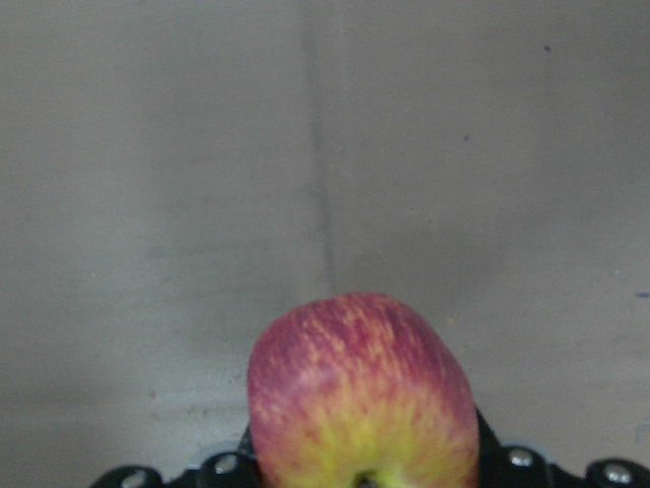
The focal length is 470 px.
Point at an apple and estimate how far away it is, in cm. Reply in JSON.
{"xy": [362, 404], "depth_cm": 11.6}
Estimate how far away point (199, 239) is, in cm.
21.4
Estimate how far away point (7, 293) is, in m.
0.221
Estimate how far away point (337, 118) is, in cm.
20.5
